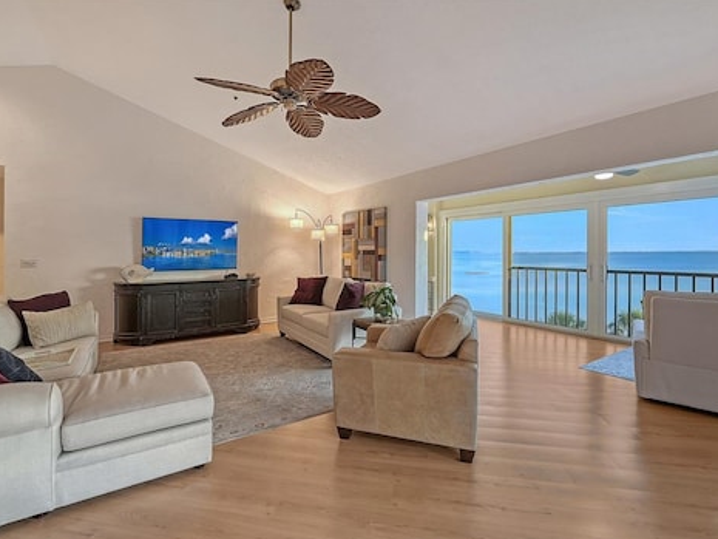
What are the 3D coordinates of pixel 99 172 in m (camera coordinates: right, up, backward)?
(-3.52, 1.33, -5.15)

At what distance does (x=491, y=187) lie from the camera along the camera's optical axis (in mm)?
4297

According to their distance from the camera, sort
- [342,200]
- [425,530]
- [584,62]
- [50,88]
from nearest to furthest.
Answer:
[425,530] < [584,62] < [50,88] < [342,200]

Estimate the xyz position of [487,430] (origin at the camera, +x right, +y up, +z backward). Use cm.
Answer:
(90, -112, -258)

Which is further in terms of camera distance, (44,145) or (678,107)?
(44,145)

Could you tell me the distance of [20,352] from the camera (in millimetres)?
3081

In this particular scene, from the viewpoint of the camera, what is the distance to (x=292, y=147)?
220 inches

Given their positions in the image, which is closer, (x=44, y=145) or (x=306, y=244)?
(x=44, y=145)

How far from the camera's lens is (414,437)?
2312 mm

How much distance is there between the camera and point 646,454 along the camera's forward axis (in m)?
2.24

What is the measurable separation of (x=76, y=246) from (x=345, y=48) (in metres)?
4.39

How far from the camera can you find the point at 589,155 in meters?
3.42

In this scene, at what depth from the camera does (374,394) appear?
2.38m

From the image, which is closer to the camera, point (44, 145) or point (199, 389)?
point (199, 389)

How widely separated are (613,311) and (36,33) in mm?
7771

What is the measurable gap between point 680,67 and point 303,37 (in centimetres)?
285

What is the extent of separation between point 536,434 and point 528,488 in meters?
0.66

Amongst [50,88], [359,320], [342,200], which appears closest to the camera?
[359,320]

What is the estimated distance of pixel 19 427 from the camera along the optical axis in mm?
1653

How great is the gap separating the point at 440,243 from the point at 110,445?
6358 millimetres

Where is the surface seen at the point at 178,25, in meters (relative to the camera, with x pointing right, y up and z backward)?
(-1.65, 2.24, -3.45)

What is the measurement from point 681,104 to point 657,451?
258 centimetres

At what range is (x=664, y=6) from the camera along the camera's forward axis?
7.11ft
